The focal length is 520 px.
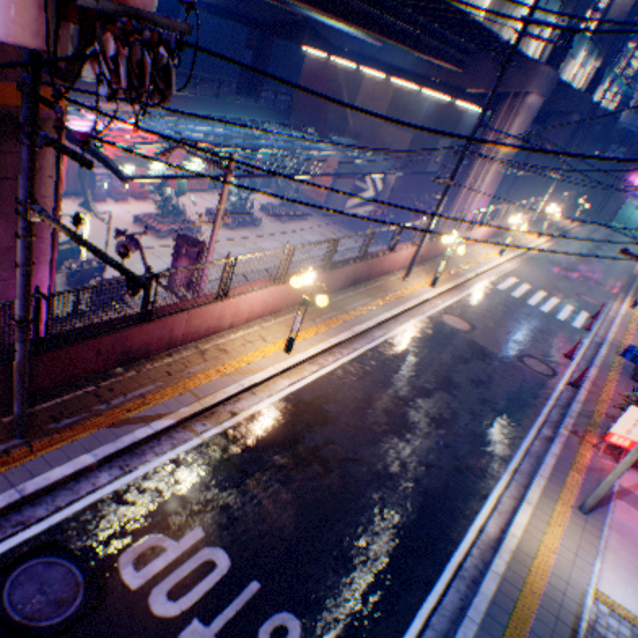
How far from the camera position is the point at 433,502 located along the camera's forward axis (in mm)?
11117

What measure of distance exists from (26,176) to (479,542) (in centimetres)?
1020

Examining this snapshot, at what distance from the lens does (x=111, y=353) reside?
10530 millimetres

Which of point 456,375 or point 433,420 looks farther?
point 456,375

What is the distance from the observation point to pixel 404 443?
1264 cm

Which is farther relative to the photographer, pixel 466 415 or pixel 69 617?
pixel 466 415

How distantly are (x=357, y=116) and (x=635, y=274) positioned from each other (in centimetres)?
2499

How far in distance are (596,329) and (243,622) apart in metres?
23.8

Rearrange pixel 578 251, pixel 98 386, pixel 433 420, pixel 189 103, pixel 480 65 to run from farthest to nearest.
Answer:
pixel 578 251 → pixel 189 103 → pixel 480 65 → pixel 433 420 → pixel 98 386

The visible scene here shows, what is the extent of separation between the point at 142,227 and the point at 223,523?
29.4 meters

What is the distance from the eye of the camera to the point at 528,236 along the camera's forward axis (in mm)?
40059

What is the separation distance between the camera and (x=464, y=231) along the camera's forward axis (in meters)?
28.9

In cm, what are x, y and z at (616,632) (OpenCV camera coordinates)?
(526, 565, 944)

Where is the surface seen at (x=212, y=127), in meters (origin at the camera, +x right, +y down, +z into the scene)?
(-6.79, -11.61, 33.14)

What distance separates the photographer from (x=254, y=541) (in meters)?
8.52

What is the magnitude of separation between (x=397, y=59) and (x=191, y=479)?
106 feet

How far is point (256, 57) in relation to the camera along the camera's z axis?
57074 mm

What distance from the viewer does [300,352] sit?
14370 millimetres

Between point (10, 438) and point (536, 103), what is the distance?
3379cm

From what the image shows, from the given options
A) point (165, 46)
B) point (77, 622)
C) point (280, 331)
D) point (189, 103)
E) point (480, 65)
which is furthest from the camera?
point (189, 103)

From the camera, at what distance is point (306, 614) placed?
7.67 meters

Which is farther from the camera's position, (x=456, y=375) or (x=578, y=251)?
(x=578, y=251)

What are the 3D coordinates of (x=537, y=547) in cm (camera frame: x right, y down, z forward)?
(437, 468, 1068)
